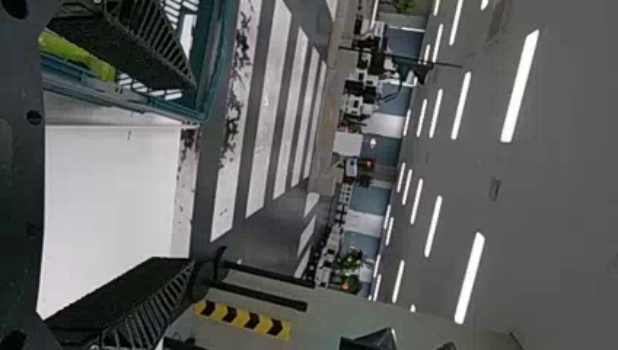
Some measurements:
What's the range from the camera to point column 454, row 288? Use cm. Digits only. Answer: 451.4
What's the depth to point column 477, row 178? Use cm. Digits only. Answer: 446.0
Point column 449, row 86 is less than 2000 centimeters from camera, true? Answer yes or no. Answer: yes
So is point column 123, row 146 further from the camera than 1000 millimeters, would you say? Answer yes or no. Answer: no
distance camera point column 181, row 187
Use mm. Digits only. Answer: 2036
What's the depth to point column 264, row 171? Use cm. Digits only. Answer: 364.6
